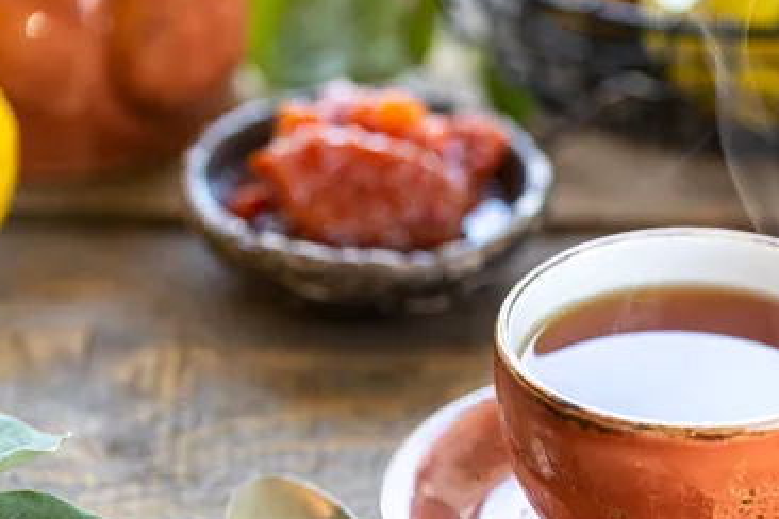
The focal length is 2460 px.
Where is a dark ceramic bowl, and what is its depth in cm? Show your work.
Pixel: (354, 262)
Edge pixels: (192, 207), (533, 232)
Size in the image = sqrt((533 - 192)^2 + (232 - 207)^2) = 342 px
Physical size: about 10.2 cm
Depth = focal length * physical size / size in the image = 2460 * 10.2 / 342 = 73.4 cm
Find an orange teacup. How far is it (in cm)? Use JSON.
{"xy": [720, 471], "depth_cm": 55.2}
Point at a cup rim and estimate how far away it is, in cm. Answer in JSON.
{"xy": [690, 428], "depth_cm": 54.8}
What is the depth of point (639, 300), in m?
0.622
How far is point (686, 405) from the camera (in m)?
0.589
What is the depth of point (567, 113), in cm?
84.5
